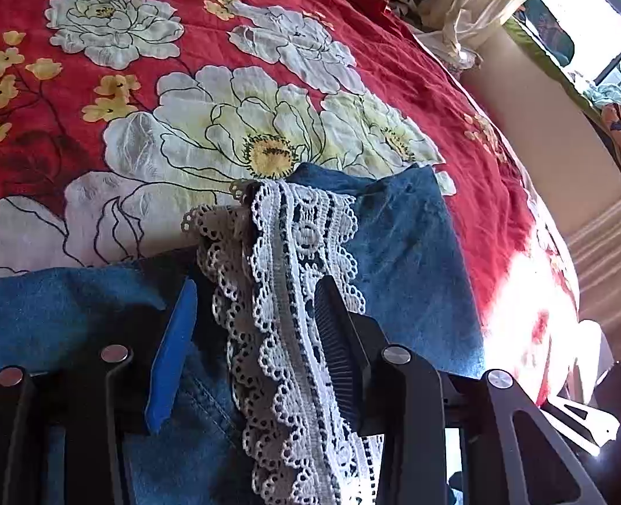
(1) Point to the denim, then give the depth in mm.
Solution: x=405, y=260, 202 mm
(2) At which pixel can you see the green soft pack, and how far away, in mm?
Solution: I can't answer that: there isn't a green soft pack in the photo.
